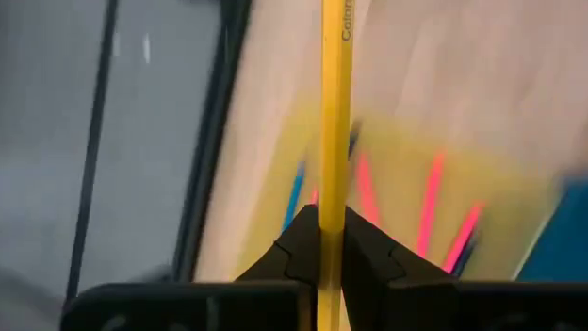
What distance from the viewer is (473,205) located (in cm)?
25.6

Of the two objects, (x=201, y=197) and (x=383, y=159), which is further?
(x=201, y=197)

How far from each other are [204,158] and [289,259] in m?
0.267

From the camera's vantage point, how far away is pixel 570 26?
227 mm

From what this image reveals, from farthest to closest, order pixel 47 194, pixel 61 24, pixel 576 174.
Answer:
pixel 47 194
pixel 61 24
pixel 576 174

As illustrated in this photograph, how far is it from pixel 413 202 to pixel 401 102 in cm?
8.9

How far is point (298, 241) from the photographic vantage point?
0.248 feet

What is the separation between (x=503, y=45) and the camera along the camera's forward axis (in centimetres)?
24.1

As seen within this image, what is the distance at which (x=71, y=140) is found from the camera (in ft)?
4.882

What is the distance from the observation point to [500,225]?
25.0 cm

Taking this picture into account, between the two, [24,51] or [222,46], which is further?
[24,51]

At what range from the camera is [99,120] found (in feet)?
4.676

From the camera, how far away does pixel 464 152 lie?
25.5 centimetres

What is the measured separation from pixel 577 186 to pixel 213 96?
0.322 m

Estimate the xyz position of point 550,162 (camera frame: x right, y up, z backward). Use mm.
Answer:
(205, 2, -237)

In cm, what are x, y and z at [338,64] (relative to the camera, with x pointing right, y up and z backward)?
(1.0, 2.3, -6.9)

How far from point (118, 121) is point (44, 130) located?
1.571 ft

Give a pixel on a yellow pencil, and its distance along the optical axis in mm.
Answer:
[334,108], 73 mm
